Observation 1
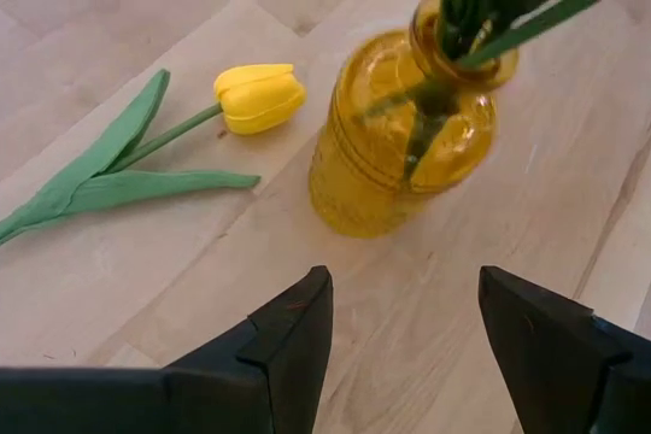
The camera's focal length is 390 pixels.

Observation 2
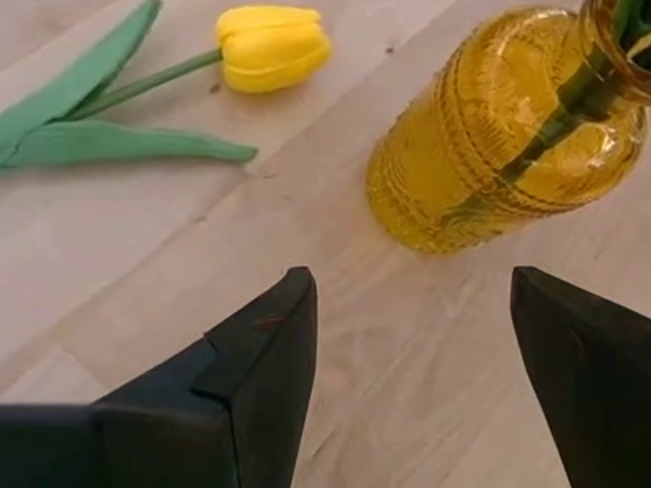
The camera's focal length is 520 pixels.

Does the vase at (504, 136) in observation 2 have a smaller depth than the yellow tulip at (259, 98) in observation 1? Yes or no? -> yes
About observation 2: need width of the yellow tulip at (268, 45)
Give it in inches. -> around 1.7 inches
